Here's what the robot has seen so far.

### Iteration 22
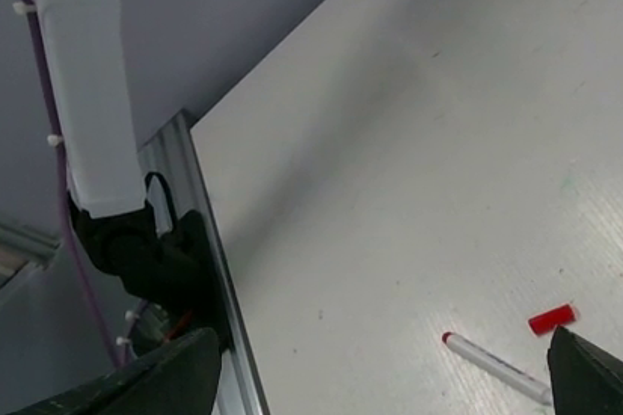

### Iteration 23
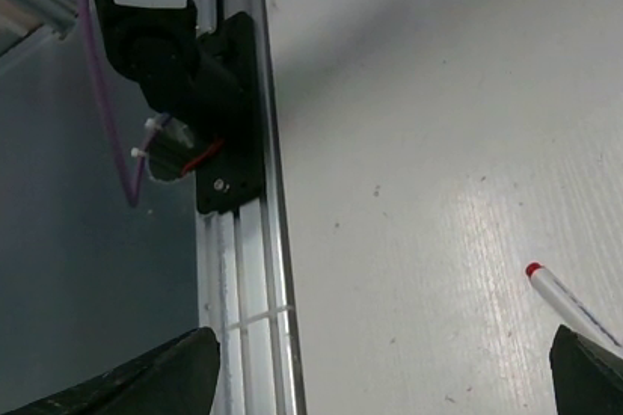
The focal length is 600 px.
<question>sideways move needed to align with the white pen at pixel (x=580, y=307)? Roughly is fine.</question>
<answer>Around 109 millimeters right.</answer>
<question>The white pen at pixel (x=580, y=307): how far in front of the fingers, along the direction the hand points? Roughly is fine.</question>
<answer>126 millimeters more.</answer>
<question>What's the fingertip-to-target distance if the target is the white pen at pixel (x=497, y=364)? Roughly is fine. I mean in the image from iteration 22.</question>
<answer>Approximately 294 millimeters.</answer>
